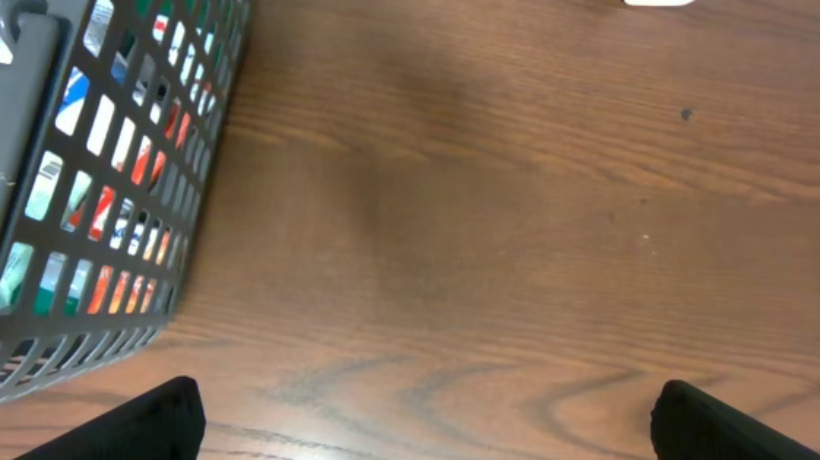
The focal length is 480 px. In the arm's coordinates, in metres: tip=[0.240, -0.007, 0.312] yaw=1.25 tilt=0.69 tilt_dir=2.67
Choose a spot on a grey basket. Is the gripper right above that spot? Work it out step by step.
Grey basket: pixel (94, 238)
Going straight down, the gripper lands at: (371, 359)
Gap right in the image ≈ -0.137 m
Gap up in the image ≈ 0.059 m
Image right, in the arm's axes = (cos(yaw), sin(yaw)) = (cos(1.25), sin(1.25)) = (0.315, 0.949)
Image up, in the arm's axes = (-sin(yaw), cos(yaw)) = (-0.949, 0.315)
Move = gap right × image right + gap up × image up = -0.137 × (0.315, 0.949) + 0.059 × (-0.949, 0.315) = (-0.099, -0.111) m
New position = tip + move = (0.240, -0.007) + (-0.099, -0.111) = (0.141, -0.118) m
Distance to move = √((-0.099)² + (-0.111)²) = 0.149 m
Lined up (within 0.02 m)? 0.149 ≥ 0.02, so no
